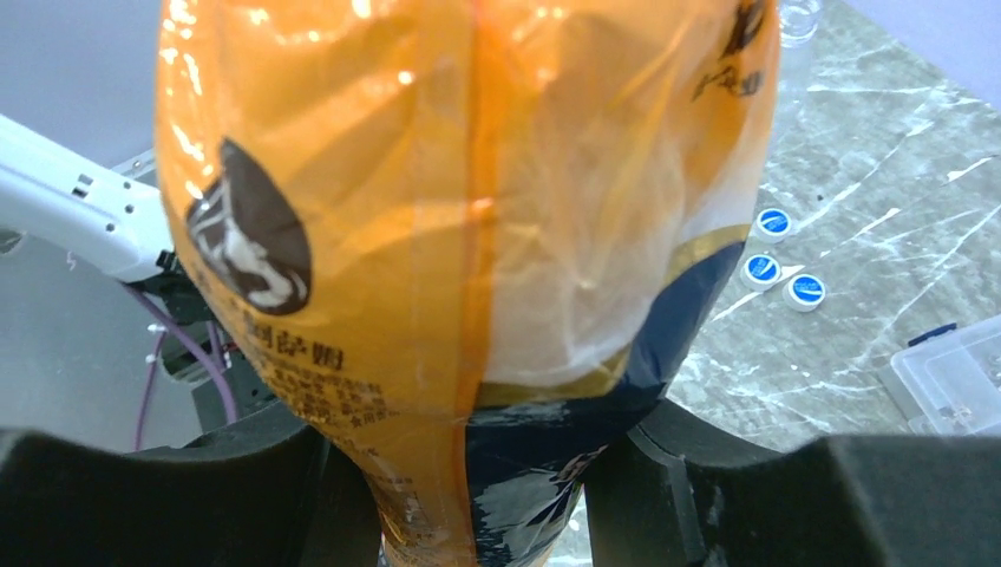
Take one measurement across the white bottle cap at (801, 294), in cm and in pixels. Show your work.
Actual span ≈ 3.5 cm
Opposite edges: (790, 306), (818, 279)
Span in the image = √((818 − 790)² + (306 − 279)²) = 39 px
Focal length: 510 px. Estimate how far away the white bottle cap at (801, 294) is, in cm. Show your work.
Depth = focal length × actual span / span in the image = 510 × 3.5 / 39 = 45.8 cm
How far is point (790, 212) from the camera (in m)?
0.49
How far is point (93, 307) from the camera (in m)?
0.55
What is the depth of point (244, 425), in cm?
8.2
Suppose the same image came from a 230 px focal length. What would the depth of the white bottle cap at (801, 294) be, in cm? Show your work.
Depth = focal length × actual span / span in the image = 230 × 3.5 / 39 = 20.6 cm
